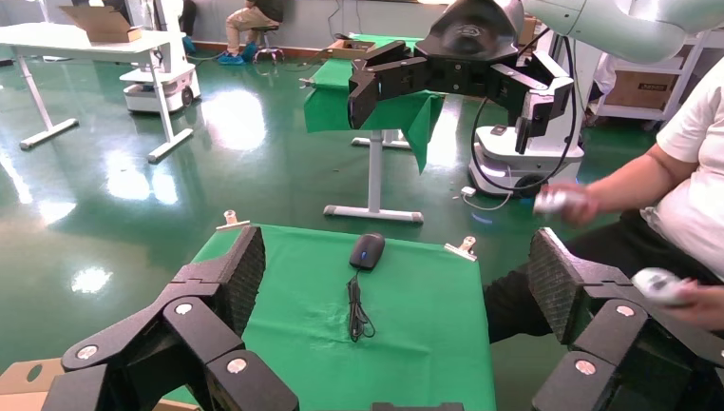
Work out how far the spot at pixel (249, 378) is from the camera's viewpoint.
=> Around 8.3 cm
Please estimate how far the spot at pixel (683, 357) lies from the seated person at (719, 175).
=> Around 67.0 cm
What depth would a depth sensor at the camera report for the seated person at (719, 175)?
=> Around 58.7 cm
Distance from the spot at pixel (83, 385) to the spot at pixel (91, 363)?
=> Around 0.8 cm
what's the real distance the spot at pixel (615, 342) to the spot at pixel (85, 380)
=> Around 11.4 cm
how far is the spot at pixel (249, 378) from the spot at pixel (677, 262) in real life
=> Around 74.5 cm
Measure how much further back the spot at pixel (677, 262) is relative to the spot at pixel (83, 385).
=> Around 54.0 cm
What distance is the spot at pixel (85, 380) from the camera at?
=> Around 8.3 cm
